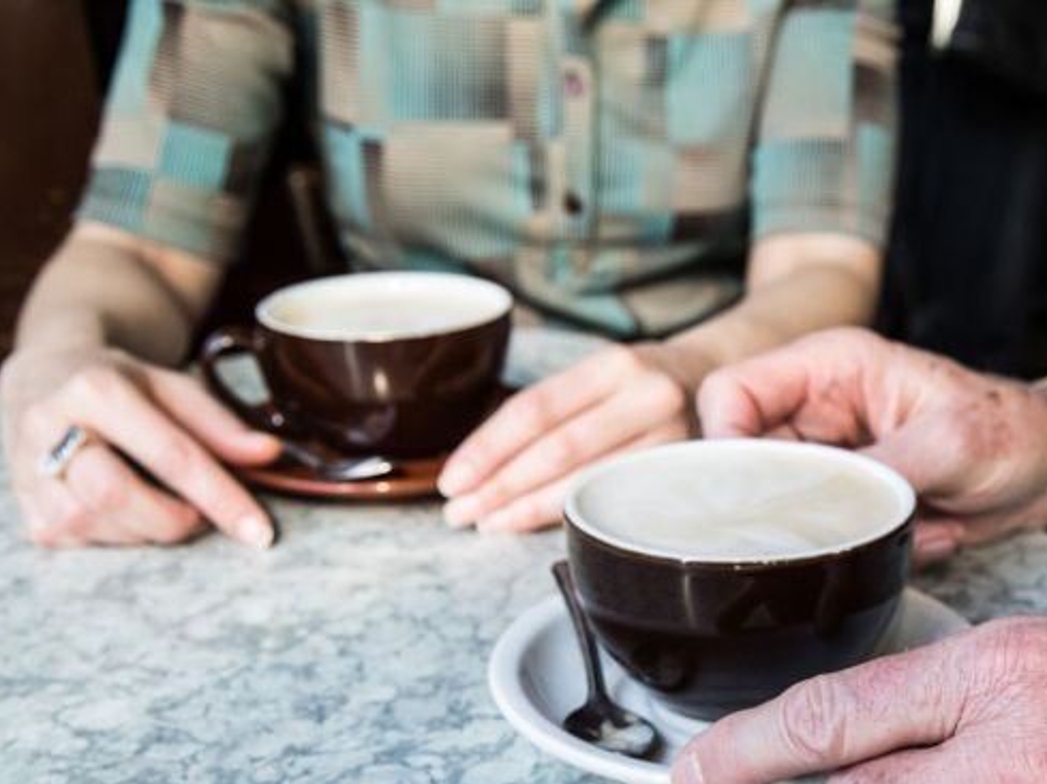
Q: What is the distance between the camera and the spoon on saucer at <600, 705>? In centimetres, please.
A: Its depth is about 67.7 centimetres.
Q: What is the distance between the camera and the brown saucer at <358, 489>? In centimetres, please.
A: Its depth is about 85.1 centimetres.
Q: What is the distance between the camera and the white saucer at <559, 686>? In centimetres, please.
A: Its depth is about 69.6 centimetres.
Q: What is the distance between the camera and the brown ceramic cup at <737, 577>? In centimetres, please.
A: Its depth is about 62.3 centimetres.
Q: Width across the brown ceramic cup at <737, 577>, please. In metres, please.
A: 0.103 metres, roughly.
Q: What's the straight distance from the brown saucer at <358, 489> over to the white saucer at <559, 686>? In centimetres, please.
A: I get 19.6 centimetres.
